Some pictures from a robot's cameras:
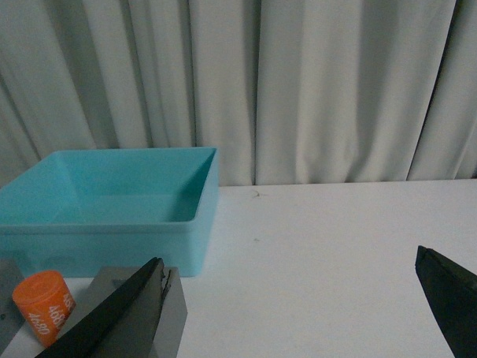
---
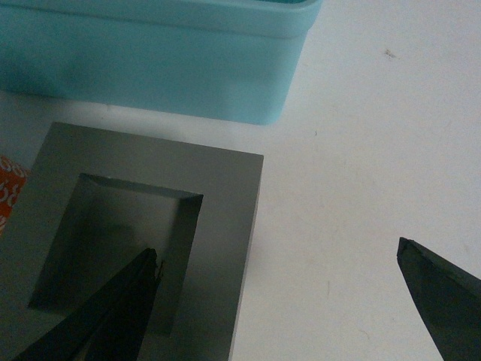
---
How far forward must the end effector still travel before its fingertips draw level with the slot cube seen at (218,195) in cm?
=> 2.1 centimetres
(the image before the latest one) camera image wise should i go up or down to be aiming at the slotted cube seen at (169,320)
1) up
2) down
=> 2
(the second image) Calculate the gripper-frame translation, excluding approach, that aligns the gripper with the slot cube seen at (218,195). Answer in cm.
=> Left 1.7 centimetres and up 0.9 centimetres
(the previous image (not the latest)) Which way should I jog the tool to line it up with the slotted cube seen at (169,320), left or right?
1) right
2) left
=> 2
